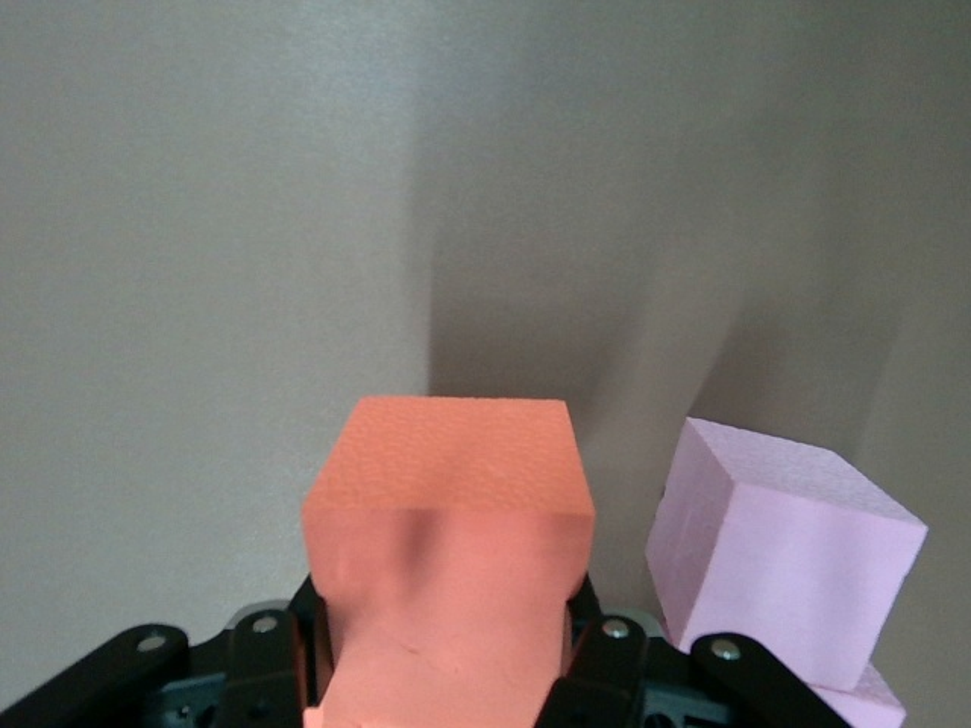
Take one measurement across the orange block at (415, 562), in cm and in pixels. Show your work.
True size ≈ 5.8 cm
Edge pixels: (310, 562), (587, 562)
Size in the image = 587 - 310 = 277 px
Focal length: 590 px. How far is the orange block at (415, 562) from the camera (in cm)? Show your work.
Distance from the camera = focal length × true size / size in the image = 590 × 5.8 / 277 = 12.4 cm
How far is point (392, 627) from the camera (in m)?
0.126
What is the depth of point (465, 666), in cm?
13.0
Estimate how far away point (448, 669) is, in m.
0.130
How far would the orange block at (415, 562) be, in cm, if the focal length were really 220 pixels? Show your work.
Distance from the camera = focal length × true size / size in the image = 220 × 5.8 / 277 = 4.6 cm
